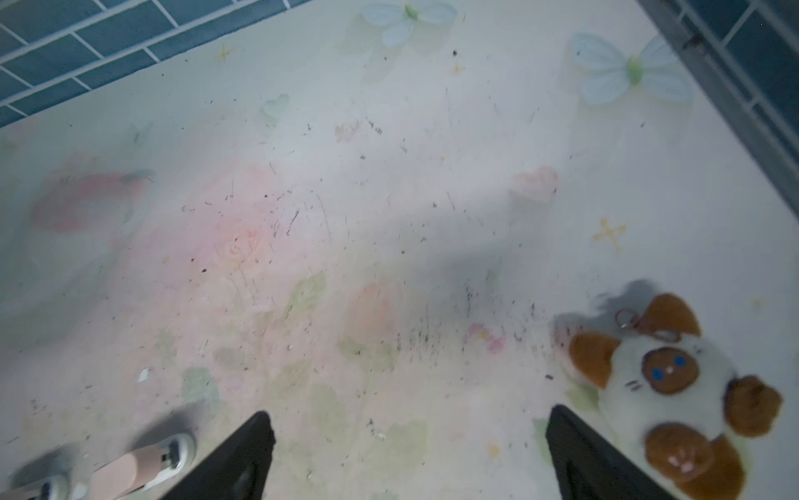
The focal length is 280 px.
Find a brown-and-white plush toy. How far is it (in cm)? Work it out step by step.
Location: (666, 381)
Edge pixels: (621, 441), (714, 345)
Size in pixels = sqrt((714 - 621)**2 + (441 - 345)**2) = 134 px
Physical size ~ 7.6 cm
Distance = focal length * physical size / size in pixels = 280 * 7.6 / 134 = 15.9 cm
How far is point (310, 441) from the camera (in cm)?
21.7
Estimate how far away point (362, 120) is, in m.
0.302
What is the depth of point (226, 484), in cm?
7.0
